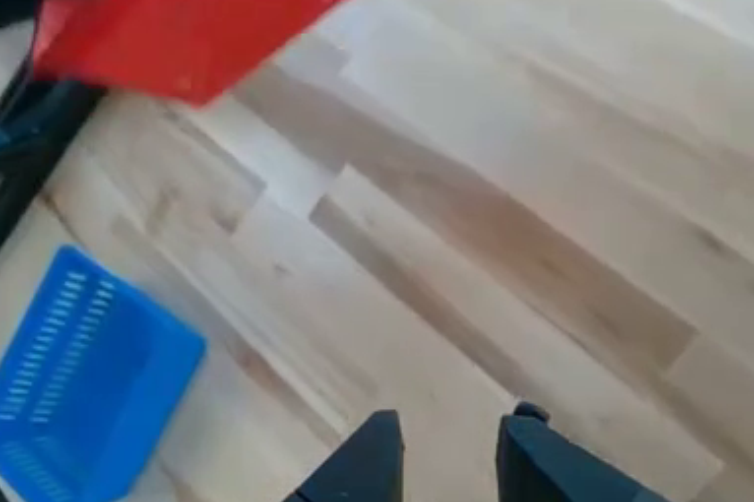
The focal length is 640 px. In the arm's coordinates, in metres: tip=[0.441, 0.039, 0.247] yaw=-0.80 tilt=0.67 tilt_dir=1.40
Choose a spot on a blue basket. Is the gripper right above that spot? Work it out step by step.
Blue basket: pixel (101, 357)
Going straight down, the gripper lands at: (612, 435)
Gap right in the picture ≈ -0.344 m
Gap up in the picture ≈ 0.052 m
Picture right, in the arm's axes = (cos(yaw), sin(yaw)) = (cos(-0.80), sin(-0.80)) = (0.697, -0.717)
Picture up, in the arm's axes = (-sin(yaw), cos(yaw)) = (0.717, 0.697)
Move = gap right × picture right + gap up × picture up = -0.344 × (0.697, -0.717) + 0.052 × (0.717, 0.697) = (-0.202, 0.283) m
Target = tip + move = (0.441, 0.039) + (-0.202, 0.283) = (0.239, 0.322) m
Length of the move = √((-0.202)² + 0.283²) = 0.348 m
Lined up (within 0.02 m)? 0.348 ≥ 0.02, so no
